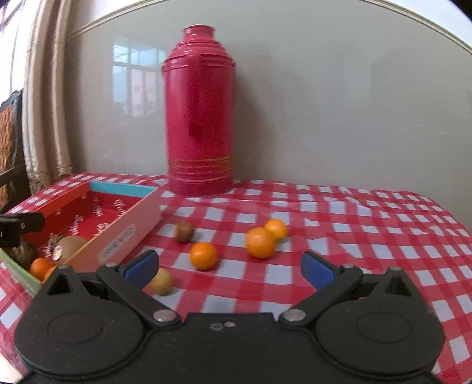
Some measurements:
Which of these is tinier in real life, the brown fruit seen at <184, 231> or the tall red thermos?
The brown fruit.
The camera is staying still. Which way should the pale yellow fruit seen at <161, 281> move so it's centred from side to side in the photo?
Right.
If someone slid the brown fruit seen at <184, 231> over to the tall red thermos, would it travel up or down in the frame?
Up.
Thinking about the pale yellow fruit seen at <161, 281>, would the tall red thermos need to go farther away from the camera or closer to the camera to end up in the same spot?
Closer.
Which way does the pale yellow fruit seen at <161, 281> have to go in the picture to reach the tall red thermos? Up or down?
Up.
